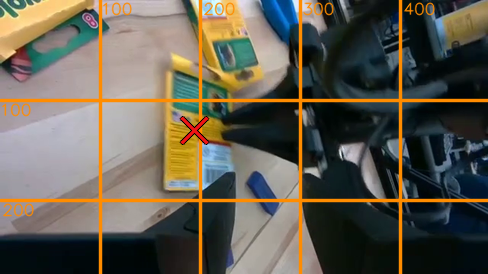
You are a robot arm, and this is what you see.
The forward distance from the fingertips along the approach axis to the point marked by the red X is 4 inches.
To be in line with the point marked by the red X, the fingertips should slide 2 inches left.
